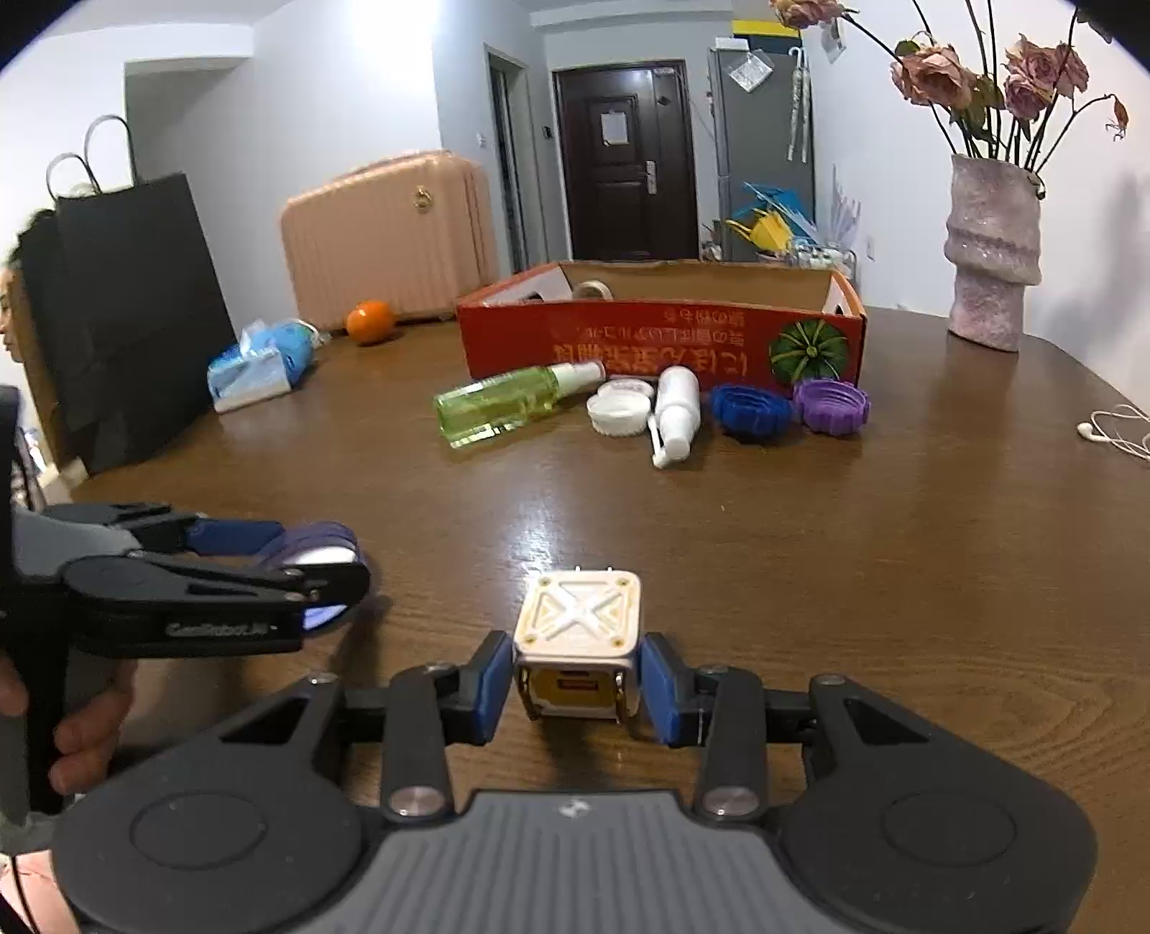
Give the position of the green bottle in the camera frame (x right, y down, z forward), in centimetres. (-5.2, -7.7, 36.1)
